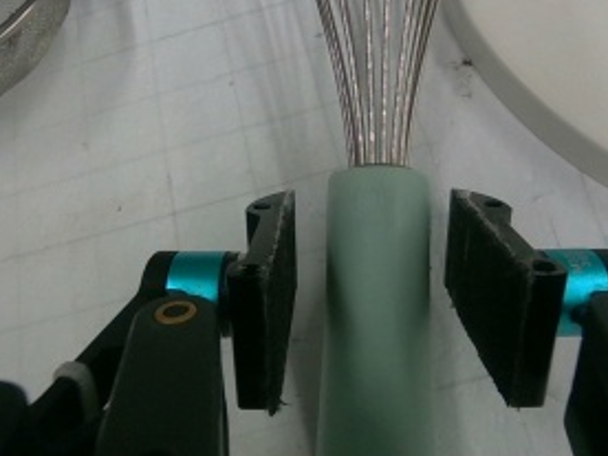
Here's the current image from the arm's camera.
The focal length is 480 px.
**Question:** In this image, which is closer: the spot at pixel (x=12, y=305) or the spot at pixel (x=602, y=324)?
**Answer:** spot at pixel (x=602, y=324)

**Question:** How far apart are the spot at pixel (x=602, y=324) and the spot at pixel (x=272, y=331) in real space, point to point in centimeters?
**Answer:** 4.6

**Question:** What's farther from the viewpoint: the spot at pixel (x=181, y=34) or the spot at pixel (x=576, y=327)?
**Answer:** spot at pixel (x=181, y=34)

**Question:** Which is at less depth: the spot at pixel (x=468, y=212) or the spot at pixel (x=302, y=236)?
**Answer:** spot at pixel (x=468, y=212)

